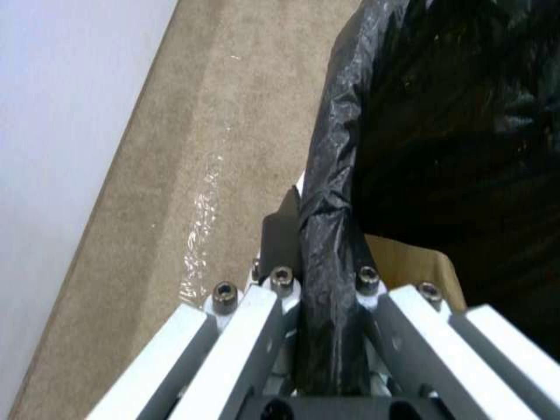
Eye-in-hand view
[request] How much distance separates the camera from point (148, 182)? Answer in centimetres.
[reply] Point (148, 182) sits about 60.8 centimetres away.
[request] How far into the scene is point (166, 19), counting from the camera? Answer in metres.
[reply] Somewhere near 0.814 metres.
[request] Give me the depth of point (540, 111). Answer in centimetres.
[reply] That's 17.6 centimetres.
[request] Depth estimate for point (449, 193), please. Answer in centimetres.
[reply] Around 21.0 centimetres.
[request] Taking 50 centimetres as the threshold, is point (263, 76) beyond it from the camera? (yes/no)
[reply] yes
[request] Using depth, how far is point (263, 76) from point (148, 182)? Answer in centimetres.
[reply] Approximately 36.1 centimetres.
